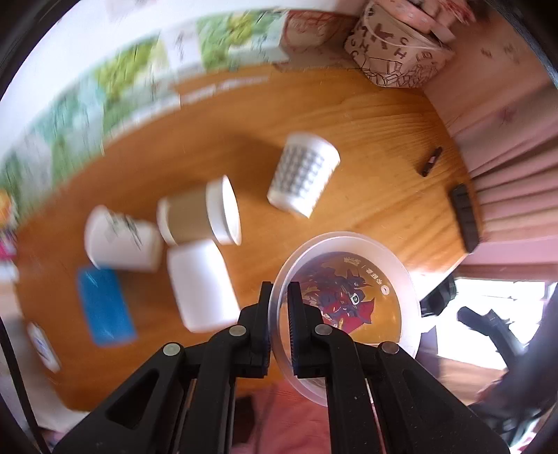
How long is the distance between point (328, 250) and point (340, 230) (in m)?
0.192

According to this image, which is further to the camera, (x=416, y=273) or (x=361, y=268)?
(x=416, y=273)

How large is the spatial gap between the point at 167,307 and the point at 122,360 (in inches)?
5.54

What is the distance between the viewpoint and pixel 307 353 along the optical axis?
0.067m

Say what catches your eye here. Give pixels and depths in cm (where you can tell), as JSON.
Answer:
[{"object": "patterned bag", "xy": [398, 52]}, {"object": "clear plastic cup", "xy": [348, 300]}, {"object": "grey checked paper cup", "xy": [301, 176], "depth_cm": 22.8}, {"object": "wooden table", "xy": [366, 132], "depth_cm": 31.8}, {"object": "pen", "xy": [430, 166], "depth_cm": 32.3}, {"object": "blue card", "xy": [104, 307], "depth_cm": 18.7}]

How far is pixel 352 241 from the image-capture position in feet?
0.367

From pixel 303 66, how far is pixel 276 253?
0.342 metres

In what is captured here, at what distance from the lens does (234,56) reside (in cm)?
29.1

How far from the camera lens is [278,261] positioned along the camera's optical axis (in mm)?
275

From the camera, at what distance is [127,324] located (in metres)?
0.210

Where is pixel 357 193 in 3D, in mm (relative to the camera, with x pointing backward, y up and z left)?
(-302, 60, -117)

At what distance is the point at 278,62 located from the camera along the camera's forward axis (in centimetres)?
30.4

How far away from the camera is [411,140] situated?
33.5 cm

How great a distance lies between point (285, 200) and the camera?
23.2cm

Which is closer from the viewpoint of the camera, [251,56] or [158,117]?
[158,117]

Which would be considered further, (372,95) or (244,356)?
(372,95)

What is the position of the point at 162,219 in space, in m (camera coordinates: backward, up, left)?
(-0.207, 0.015, 0.127)

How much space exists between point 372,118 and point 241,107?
0.233m
